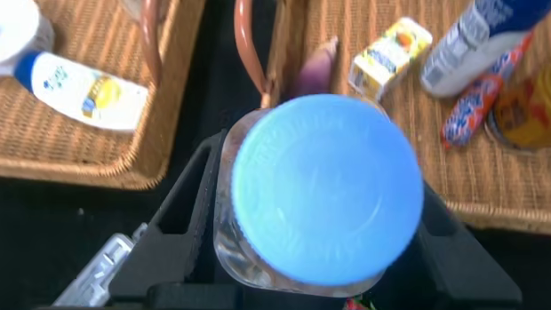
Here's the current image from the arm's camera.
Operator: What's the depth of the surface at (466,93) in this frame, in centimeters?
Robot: Somewhere near 29.9 cm.
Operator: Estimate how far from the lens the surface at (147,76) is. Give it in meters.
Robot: Roughly 0.353 m from the viewpoint.
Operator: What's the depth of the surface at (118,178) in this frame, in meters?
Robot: It's about 0.284 m away.
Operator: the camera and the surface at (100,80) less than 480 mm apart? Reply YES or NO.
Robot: YES
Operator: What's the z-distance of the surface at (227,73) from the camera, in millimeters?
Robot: Somewhere near 355 mm.
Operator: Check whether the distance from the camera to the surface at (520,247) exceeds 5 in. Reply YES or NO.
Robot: YES
